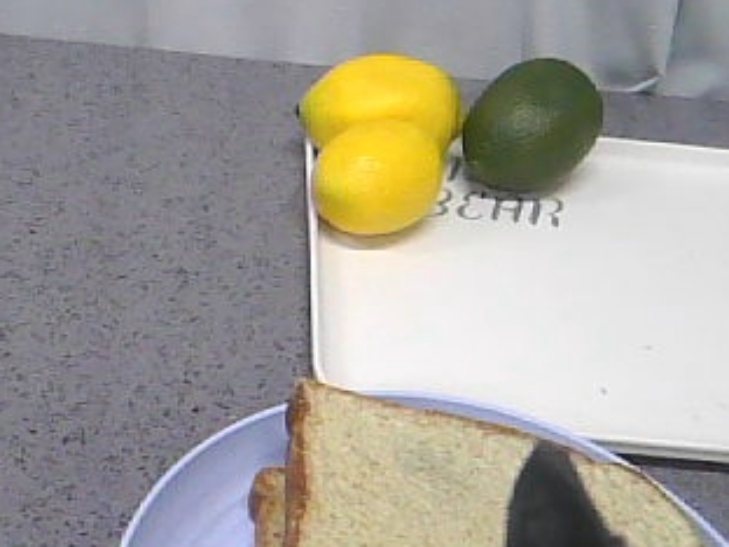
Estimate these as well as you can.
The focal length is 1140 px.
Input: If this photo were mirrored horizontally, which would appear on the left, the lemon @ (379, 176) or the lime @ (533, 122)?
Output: the lime
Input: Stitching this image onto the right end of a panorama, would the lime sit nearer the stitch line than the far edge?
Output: no
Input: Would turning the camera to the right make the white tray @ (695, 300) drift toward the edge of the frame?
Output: no
